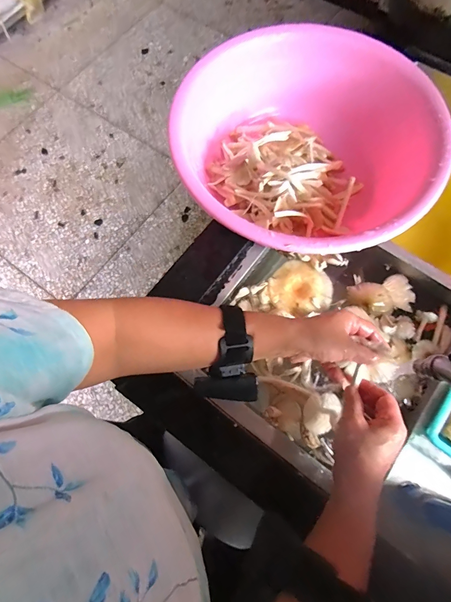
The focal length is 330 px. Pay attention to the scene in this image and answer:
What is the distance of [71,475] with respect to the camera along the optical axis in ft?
0.596

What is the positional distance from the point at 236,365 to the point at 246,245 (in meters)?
0.224

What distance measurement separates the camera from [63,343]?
0.225 m

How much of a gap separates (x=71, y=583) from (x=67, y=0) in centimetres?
260.1

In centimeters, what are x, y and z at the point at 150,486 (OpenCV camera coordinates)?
(-5.1, 12.5, 21.9)

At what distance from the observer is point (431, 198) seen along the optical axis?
1.324 feet

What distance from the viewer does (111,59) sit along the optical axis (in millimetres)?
1718

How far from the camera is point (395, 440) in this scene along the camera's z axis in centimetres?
33.1

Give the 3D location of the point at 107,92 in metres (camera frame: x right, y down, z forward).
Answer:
(-0.596, -1.054, 1.646)

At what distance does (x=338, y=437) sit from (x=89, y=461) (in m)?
0.251

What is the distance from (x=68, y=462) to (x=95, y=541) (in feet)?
0.143

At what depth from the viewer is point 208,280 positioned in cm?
49.8

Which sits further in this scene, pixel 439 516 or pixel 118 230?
pixel 118 230

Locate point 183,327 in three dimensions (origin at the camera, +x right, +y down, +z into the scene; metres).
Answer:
(-0.039, 0.025, 0.308)

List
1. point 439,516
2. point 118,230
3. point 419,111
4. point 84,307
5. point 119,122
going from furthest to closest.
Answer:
point 119,122 → point 118,230 → point 419,111 → point 439,516 → point 84,307

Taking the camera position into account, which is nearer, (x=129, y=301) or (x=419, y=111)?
(x=129, y=301)

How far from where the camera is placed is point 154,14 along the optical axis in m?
1.776

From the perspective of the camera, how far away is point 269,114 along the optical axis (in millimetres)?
564

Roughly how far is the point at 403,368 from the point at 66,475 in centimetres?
46.8

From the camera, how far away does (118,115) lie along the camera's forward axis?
1648 mm

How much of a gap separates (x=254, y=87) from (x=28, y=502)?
0.605m

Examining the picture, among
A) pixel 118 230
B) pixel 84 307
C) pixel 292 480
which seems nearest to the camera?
pixel 84 307

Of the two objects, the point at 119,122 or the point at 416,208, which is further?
the point at 119,122
